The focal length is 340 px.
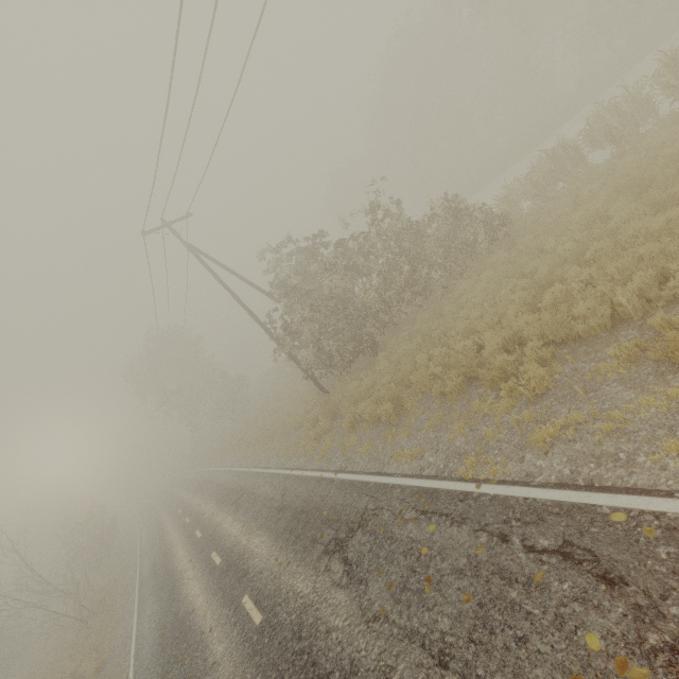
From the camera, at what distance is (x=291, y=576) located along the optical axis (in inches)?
300

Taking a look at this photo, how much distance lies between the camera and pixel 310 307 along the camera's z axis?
1491 centimetres

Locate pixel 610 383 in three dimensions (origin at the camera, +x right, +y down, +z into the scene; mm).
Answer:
(4332, 704, 5426)

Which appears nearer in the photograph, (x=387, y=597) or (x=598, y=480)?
(x=598, y=480)

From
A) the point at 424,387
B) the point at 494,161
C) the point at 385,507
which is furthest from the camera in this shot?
the point at 494,161

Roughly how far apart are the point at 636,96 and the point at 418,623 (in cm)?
1869

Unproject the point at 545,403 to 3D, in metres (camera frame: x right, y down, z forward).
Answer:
(3.73, 1.16, 6.14)

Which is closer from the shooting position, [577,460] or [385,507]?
[577,460]

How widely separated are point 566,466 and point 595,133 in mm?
16482

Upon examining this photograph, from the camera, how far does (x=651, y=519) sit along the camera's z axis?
3576mm

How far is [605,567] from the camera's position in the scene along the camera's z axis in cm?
354

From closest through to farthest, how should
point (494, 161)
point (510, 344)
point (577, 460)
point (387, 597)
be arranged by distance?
point (577, 460) → point (387, 597) → point (510, 344) → point (494, 161)

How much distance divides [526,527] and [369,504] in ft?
12.3

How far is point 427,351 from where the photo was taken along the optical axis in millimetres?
12070

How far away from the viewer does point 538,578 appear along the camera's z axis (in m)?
3.90

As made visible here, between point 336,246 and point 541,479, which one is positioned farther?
point 336,246

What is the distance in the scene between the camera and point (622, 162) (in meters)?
11.0

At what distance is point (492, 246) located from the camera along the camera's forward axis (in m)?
13.9

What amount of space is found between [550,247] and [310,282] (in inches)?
443
